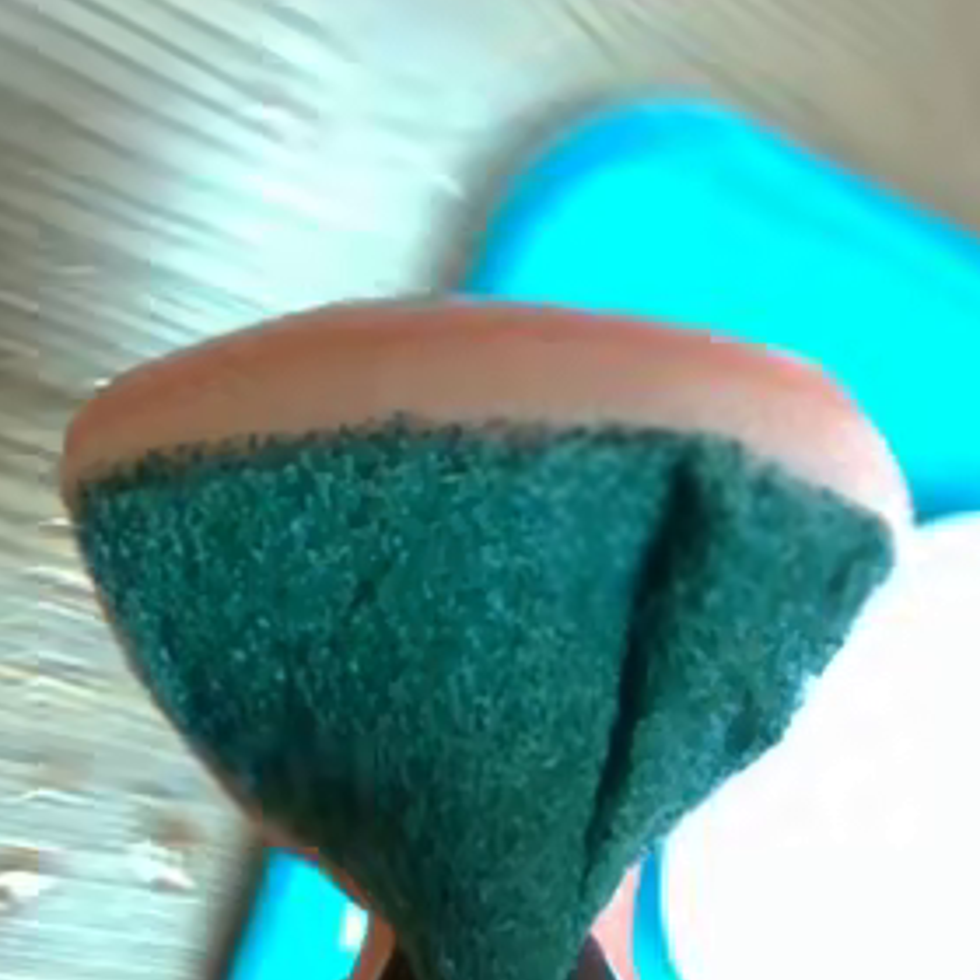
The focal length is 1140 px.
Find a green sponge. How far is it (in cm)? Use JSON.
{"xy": [481, 631], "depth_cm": 6.5}
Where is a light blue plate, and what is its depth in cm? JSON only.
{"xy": [677, 218], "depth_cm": 27.1}
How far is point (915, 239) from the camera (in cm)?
29.3
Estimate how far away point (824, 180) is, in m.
0.272
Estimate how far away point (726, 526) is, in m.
0.065
